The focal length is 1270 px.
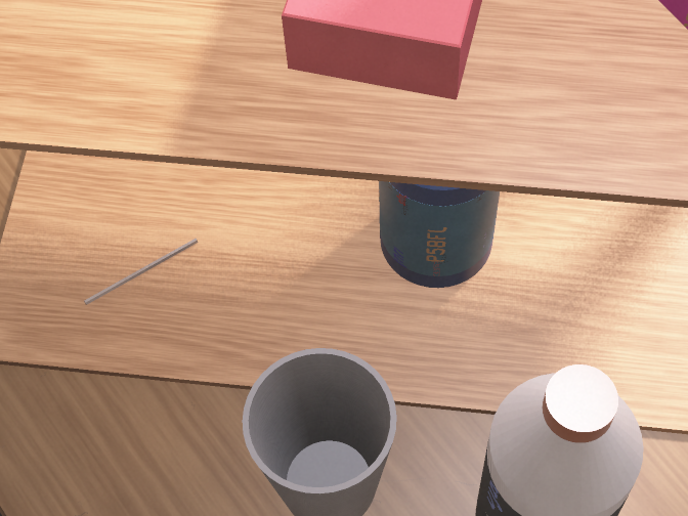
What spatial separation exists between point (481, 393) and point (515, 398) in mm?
141

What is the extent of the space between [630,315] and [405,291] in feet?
0.428

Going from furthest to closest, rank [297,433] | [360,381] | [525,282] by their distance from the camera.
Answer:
[525,282] → [297,433] → [360,381]

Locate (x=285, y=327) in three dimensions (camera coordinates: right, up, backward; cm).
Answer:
(-3.4, -4.0, -74.1)

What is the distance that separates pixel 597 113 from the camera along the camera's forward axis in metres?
0.515

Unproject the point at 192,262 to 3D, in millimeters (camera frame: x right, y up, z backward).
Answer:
(-90, -3, -763)

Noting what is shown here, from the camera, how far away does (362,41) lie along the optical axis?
0.500 meters

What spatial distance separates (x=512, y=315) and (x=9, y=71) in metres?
0.333

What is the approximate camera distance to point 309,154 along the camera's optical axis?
20.09 inches

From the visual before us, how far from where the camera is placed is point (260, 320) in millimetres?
743

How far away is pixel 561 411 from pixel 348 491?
0.425 ft

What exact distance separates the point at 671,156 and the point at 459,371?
0.826ft

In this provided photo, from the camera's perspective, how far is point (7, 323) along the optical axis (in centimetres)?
74.8

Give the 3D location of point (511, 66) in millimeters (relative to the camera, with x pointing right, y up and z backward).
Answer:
(69, 79, -527)

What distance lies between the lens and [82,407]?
0.727 meters

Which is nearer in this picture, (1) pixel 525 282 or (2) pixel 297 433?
(2) pixel 297 433

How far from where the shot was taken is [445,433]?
2.336 ft

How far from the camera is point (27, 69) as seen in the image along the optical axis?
1.756ft

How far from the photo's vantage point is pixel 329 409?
0.677m

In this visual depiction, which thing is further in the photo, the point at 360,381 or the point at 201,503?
the point at 201,503

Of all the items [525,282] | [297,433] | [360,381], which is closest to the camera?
[360,381]

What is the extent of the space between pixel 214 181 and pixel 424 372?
18.1 cm
